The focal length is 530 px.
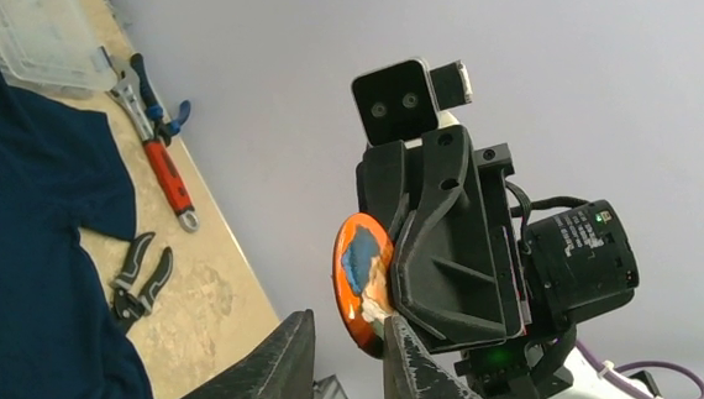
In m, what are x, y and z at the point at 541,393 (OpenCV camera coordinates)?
(0.131, 0.134, 0.354)

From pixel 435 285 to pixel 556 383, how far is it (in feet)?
0.716

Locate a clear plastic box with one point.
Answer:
[30, 10]

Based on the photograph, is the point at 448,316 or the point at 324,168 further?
the point at 324,168

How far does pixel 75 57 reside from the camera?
622 millimetres

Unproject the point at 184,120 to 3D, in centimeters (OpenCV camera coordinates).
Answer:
(-25.2, -11.8, 82.6)

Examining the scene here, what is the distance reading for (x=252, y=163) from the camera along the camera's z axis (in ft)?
2.807

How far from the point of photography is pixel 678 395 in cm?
72.5

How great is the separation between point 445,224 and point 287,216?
2.084 ft

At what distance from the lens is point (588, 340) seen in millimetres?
752

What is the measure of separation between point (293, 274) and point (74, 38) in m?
0.447

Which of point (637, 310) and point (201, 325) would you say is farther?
point (637, 310)

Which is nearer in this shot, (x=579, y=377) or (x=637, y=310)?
(x=579, y=377)

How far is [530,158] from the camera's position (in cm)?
73.9

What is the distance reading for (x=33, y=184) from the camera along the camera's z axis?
53.4 centimetres

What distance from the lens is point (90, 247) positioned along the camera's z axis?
56.8 centimetres

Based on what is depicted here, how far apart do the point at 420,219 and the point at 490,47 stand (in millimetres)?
593

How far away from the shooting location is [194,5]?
2.739 ft
